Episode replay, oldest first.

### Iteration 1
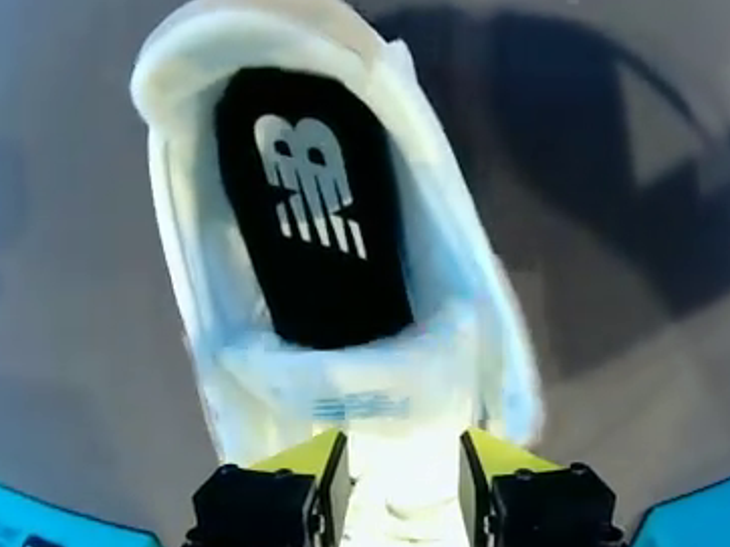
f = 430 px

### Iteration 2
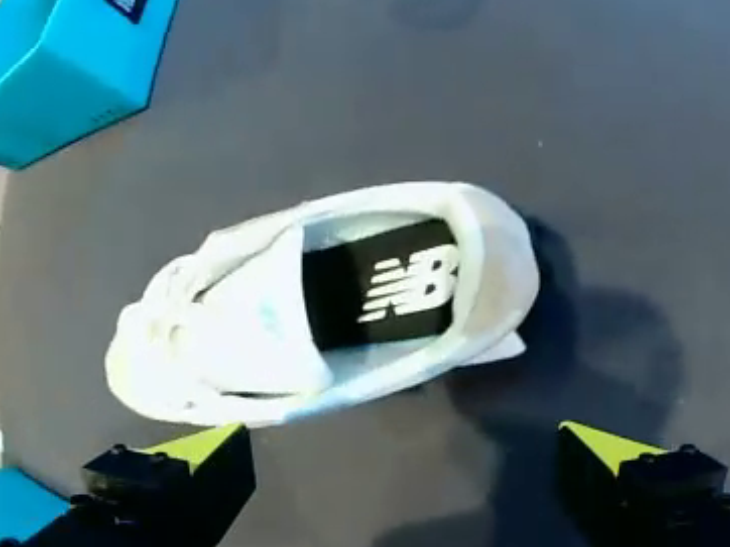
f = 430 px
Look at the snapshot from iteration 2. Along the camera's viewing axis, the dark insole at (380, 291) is 220 millimetres out.
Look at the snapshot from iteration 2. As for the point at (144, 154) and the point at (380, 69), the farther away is the point at (144, 154).
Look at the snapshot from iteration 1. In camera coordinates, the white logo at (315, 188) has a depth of 150 millimetres.
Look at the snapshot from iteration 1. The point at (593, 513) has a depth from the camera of 68 millimetres.
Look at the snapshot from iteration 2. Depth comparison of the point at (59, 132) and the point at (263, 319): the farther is the point at (59, 132).
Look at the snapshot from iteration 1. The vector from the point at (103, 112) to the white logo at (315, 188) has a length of 137 millimetres.
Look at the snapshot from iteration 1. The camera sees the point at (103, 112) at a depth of 183 millimetres.
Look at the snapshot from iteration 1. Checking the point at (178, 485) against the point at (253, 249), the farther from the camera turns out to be the point at (178, 485).
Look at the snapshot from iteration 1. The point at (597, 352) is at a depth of 209 millimetres.
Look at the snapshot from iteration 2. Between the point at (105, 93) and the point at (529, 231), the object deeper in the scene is the point at (105, 93).
